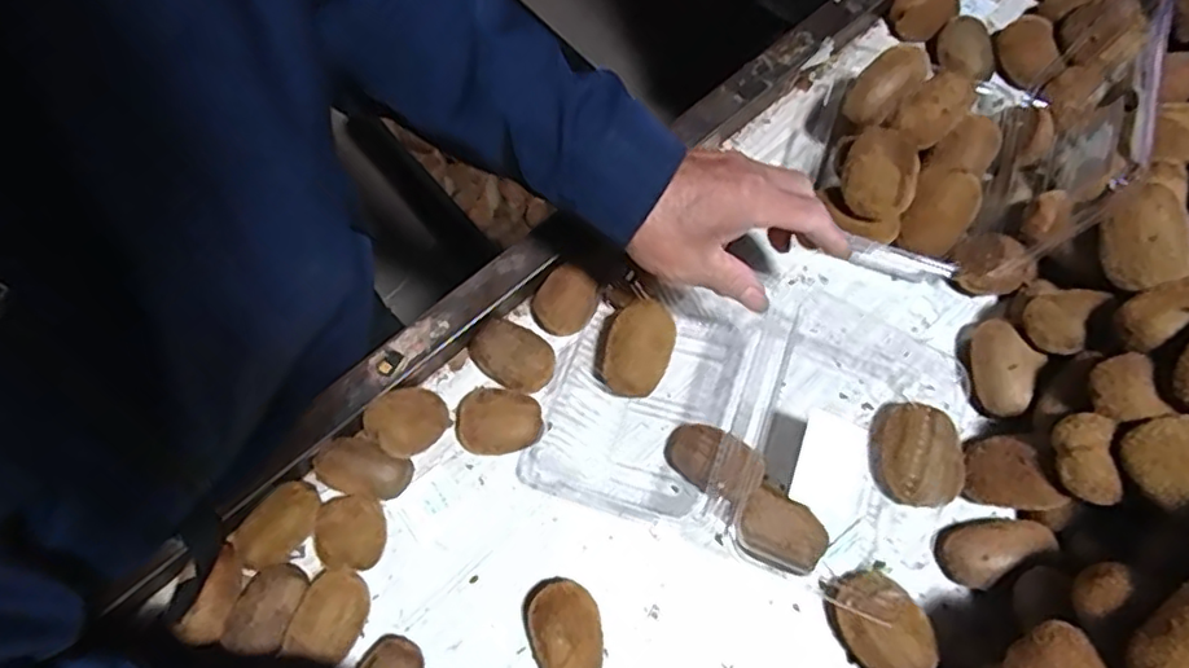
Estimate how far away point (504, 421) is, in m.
0.485
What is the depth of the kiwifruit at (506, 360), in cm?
51.7
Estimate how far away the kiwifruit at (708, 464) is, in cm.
48.4
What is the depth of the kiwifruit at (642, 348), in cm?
50.4
